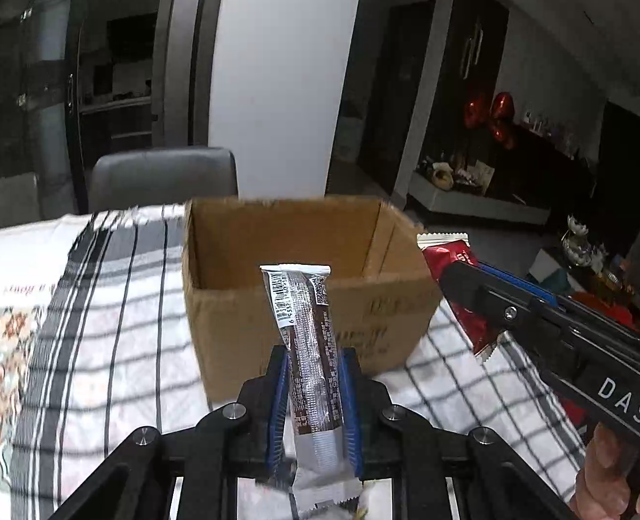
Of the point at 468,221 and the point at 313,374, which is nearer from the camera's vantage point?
the point at 313,374

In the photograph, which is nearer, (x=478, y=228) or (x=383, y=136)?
(x=478, y=228)

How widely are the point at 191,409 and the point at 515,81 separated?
3.360m

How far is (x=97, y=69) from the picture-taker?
7.163ft

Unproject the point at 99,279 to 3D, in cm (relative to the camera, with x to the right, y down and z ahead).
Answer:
(-34.3, 2.4, 37.5)

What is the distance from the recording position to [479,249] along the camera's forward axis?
2265mm

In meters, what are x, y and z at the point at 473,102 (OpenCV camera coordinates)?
(1.324, -1.387, 2.094)

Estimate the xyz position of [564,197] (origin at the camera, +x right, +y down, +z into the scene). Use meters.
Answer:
(3.153, -0.867, 2.860)

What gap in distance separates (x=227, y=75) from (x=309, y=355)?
131.7 cm

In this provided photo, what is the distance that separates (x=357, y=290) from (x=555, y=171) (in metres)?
3.815

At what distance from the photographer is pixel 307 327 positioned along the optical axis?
11.7 cm

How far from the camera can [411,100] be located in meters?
2.448

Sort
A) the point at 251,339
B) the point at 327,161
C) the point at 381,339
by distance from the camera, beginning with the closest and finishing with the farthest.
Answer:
the point at 251,339, the point at 381,339, the point at 327,161

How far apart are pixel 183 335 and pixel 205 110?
1.144 meters

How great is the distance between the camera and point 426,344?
1.243 ft

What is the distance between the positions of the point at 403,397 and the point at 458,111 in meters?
2.620

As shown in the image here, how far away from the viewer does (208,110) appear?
1.132 m

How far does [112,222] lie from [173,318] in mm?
328

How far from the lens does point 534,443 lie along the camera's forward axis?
0.252 metres

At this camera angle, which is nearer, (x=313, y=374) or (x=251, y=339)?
(x=313, y=374)

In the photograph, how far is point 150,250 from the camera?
45.4cm

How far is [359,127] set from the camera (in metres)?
3.298

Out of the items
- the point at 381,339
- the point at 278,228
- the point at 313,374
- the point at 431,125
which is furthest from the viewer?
the point at 431,125
